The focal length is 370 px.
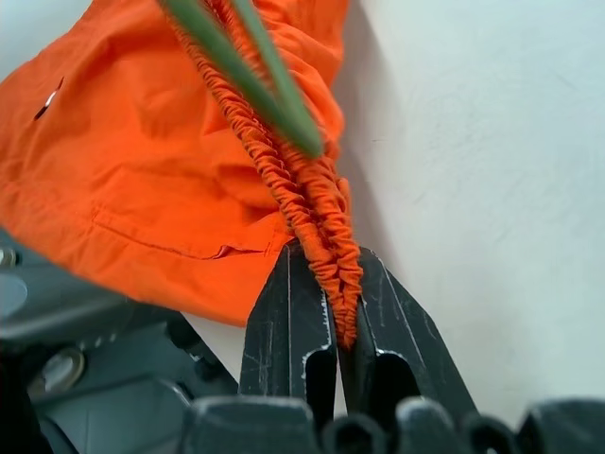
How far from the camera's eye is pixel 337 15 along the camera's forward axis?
0.142m

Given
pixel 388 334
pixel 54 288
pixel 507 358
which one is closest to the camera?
pixel 388 334

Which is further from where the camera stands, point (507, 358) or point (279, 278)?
point (507, 358)

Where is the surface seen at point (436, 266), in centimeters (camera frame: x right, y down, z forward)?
(6.7, 1.9, 18.0)

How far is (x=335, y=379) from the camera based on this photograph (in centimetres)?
6.2

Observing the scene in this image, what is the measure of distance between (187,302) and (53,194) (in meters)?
0.109

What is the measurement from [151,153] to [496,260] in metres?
0.170

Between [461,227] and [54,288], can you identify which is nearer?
[461,227]

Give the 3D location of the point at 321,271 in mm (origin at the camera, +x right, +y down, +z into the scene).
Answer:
(4, 8, 68)

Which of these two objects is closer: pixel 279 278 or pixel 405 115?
pixel 279 278

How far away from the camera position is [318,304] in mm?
65

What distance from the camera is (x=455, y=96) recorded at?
0.185 meters

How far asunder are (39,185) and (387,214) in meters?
0.186

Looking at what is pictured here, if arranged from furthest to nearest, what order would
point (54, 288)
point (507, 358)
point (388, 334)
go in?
point (54, 288), point (507, 358), point (388, 334)

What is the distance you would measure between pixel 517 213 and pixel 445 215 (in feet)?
0.106

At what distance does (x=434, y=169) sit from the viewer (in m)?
0.185

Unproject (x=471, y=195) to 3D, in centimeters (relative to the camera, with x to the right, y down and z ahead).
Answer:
(8.4, -1.5, 18.1)

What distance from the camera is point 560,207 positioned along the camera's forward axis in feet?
0.558

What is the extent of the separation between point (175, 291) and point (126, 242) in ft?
0.123

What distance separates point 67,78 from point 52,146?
0.134ft

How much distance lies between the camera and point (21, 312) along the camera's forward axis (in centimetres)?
37.4

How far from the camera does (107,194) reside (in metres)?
0.174

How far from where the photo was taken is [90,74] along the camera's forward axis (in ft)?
0.689
